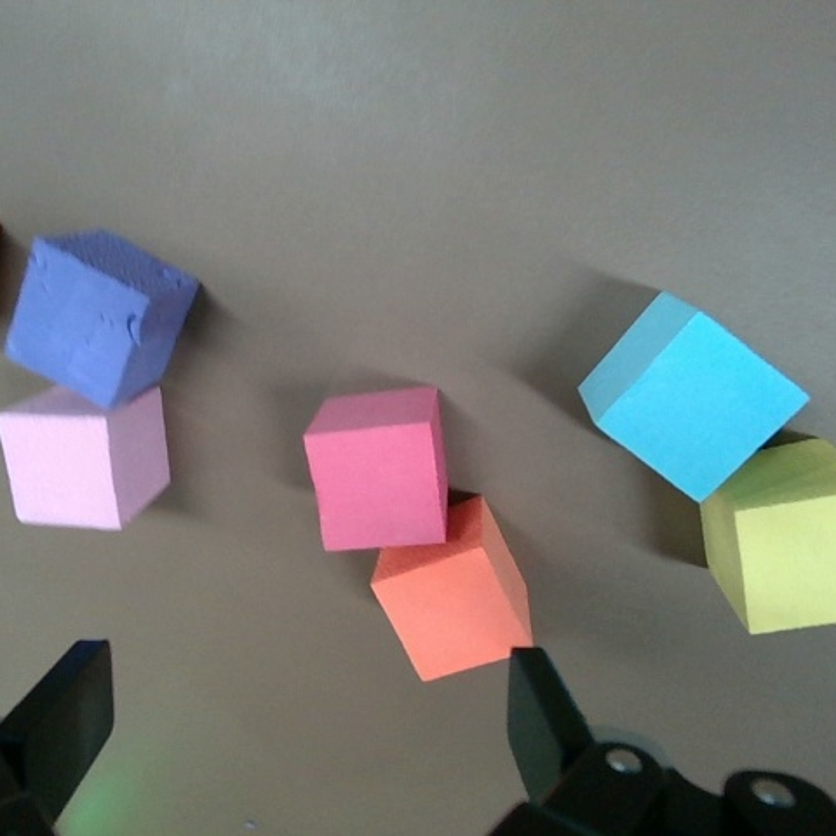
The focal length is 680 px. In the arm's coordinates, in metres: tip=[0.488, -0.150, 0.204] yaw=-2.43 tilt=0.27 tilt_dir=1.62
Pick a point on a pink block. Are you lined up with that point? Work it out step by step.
Pink block: at (373, 444)
Spot straight below the gripper: (386, 464)
Offset right in the picture ≈ -0.006 m
Offset up in the picture ≈ 0.009 m
Picture right, in the arm's axes = (cos(yaw), sin(yaw)) = (cos(-2.43), sin(-2.43)) = (-0.757, -0.653)
Picture up, in the arm's axes = (-sin(yaw), cos(yaw)) = (0.653, -0.757)
Move = offset right × picture right + offset up × picture up = -0.006 × (-0.757, -0.653) + 0.009 × (0.653, -0.757) = (0.010, -0.003) m
Goal = tip + move = (0.488, -0.150) + (0.010, -0.003) = (0.498, -0.153) m
Distance to move = √(0.010² + (-0.003)²) = 0.010 m
Lined up (within 0.02 m)? 0.010 < 0.02, so yes
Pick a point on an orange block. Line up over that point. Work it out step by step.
Orange block: at (455, 601)
Spot straight below the gripper: (386, 464)
Offset right in the picture ≈ 0.033 m
Offset up in the picture ≈ -0.071 m
Picture right, in the arm's axes = (cos(yaw), sin(yaw)) = (cos(-2.43), sin(-2.43)) = (-0.757, -0.653)
Picture up, in the arm's axes = (-sin(yaw), cos(yaw)) = (0.653, -0.757)
Move = offset right × picture right + offset up × picture up = 0.033 × (-0.757, -0.653) + (-0.071) × (0.653, -0.757) = (-0.071, 0.032) m
Goal = tip + move = (0.488, -0.150) + (-0.071, 0.032) = (0.417, -0.118) m
Distance to move = √((-0.071)² + 0.032²) = 0.078 m
Already lined up (within 0.02 m)? 0.078 ≥ 0.02, so no
